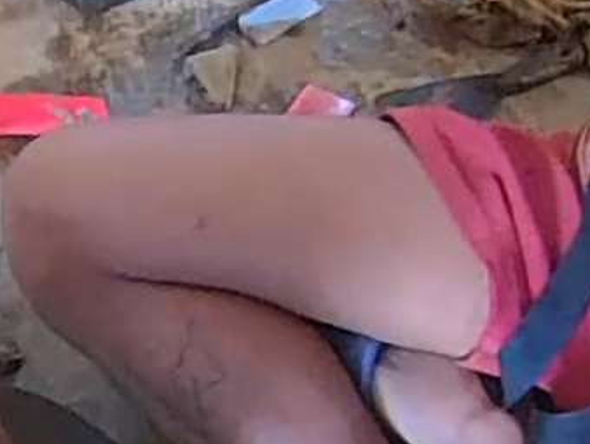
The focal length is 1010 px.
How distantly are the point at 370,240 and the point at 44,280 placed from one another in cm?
20.1

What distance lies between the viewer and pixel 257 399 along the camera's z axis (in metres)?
0.587

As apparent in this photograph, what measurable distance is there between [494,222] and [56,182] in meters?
0.265

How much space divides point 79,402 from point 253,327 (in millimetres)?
185

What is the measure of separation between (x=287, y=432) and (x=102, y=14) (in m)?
0.488

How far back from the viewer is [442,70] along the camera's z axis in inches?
34.53

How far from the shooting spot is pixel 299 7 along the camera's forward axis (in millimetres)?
917

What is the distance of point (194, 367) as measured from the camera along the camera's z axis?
59.9 centimetres

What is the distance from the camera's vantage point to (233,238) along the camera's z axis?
0.632m

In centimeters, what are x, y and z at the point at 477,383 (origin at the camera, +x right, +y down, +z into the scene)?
(10.6, 9.4, 60.2)

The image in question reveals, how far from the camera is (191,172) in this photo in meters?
0.638

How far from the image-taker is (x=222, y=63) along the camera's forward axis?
878 mm

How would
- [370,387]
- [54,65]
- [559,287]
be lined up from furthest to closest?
[54,65] > [370,387] > [559,287]

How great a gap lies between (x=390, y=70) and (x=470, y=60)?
0.070 meters

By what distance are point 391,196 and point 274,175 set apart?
75 mm

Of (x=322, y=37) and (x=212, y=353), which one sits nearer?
(x=212, y=353)

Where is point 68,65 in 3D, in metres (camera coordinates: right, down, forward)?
(-0.202, -0.140, 0.895)

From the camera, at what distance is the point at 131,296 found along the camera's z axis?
0.613m

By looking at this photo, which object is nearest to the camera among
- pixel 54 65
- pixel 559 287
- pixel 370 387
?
pixel 559 287

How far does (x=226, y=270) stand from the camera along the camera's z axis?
62.9 centimetres

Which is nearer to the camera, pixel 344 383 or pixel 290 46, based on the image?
pixel 344 383

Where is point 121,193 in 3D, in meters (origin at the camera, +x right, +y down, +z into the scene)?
(-0.108, -0.018, 0.627)
